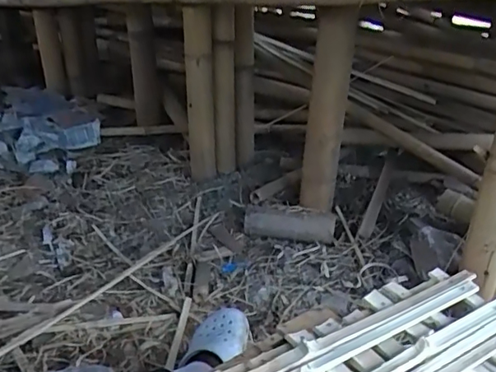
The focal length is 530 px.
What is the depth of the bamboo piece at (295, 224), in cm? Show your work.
Endpoints: (244, 217), (334, 228)
Physical size ≈ 26.3 cm
Size in the image = √((334 - 244)² + (228 - 217)²) = 91 px
Distance from the camera = focal length · physical size / size in the image = 530 · 26.3 / 91 = 153.2 cm
